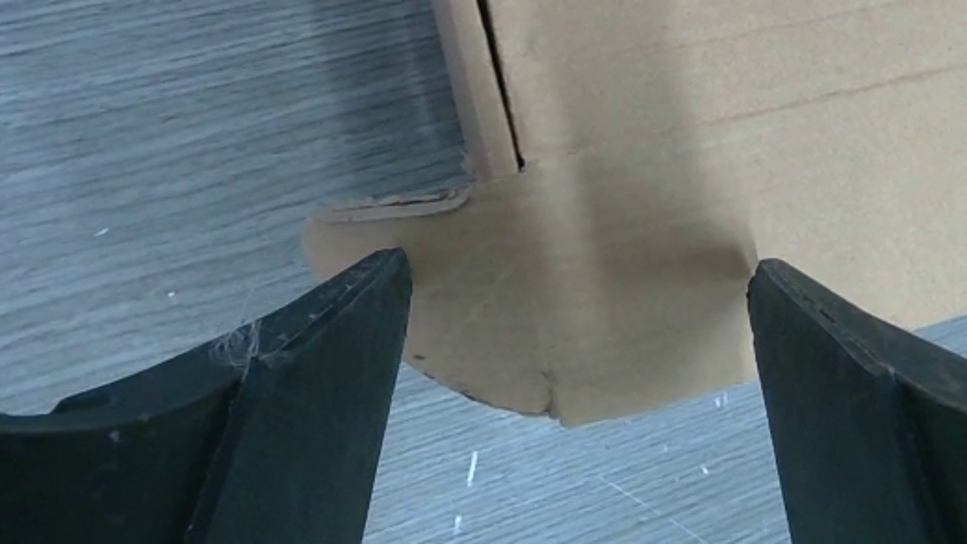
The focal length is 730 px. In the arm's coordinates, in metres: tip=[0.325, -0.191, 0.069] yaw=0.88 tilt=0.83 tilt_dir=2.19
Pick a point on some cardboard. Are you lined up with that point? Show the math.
Cardboard: pixel (819, 0)
Going straight down, the gripper lands at: (572, 262)
Error right in the image ≈ 0.051 m
Error up in the image ≈ 0.055 m
Image right, in the arm's axes = (cos(yaw), sin(yaw)) = (cos(0.88), sin(0.88)) = (0.637, 0.771)
Image up, in the arm's axes = (-sin(yaw), cos(yaw)) = (-0.771, 0.637)
Move = error right · image right + error up · image up = 0.051 · (0.637, 0.771) + 0.055 · (-0.771, 0.637) = (-0.010, 0.074) m
Target = tip + move = (0.325, -0.191) + (-0.010, 0.074) = (0.315, -0.117) m
Length of the move = √((-0.010)² + 0.074²) = 0.075 m
Lined up (within 0.02 m)? 0.075 ≥ 0.02, so no
